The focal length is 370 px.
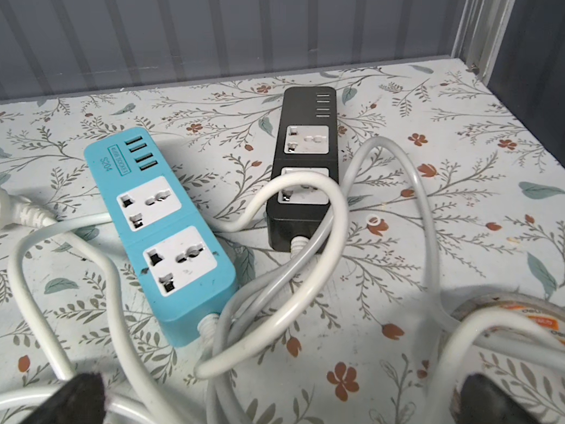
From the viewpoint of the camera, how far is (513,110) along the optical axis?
41.1 centimetres

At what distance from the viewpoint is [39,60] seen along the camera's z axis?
1.401 ft

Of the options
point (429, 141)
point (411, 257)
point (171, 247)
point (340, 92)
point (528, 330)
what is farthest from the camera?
point (340, 92)

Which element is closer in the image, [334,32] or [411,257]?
[411,257]

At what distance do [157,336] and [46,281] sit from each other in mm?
94

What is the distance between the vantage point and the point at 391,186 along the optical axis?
29.0 cm

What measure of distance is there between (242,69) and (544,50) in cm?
32.9

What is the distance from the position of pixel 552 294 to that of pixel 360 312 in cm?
11.7

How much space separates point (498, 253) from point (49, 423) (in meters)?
0.255

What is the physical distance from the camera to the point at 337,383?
7.84 inches

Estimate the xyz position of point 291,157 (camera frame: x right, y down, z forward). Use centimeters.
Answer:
(0.7, -3.9, 27.4)

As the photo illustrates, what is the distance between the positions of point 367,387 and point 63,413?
0.507ft

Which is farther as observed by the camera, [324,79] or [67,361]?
[324,79]

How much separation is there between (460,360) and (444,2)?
417mm

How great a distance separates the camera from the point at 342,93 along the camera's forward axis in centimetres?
38.4

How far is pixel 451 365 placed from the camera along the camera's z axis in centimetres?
13.9

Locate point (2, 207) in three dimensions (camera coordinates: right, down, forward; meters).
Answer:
(-0.201, -0.004, 0.265)

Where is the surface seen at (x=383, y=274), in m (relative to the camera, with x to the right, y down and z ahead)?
(0.066, 0.036, 0.240)

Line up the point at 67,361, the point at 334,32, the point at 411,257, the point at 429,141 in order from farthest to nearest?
the point at 334,32 → the point at 429,141 → the point at 411,257 → the point at 67,361

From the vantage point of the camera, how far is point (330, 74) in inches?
16.23

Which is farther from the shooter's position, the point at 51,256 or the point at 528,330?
the point at 51,256

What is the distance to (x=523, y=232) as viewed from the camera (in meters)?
0.255

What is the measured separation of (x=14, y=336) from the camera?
22.7cm
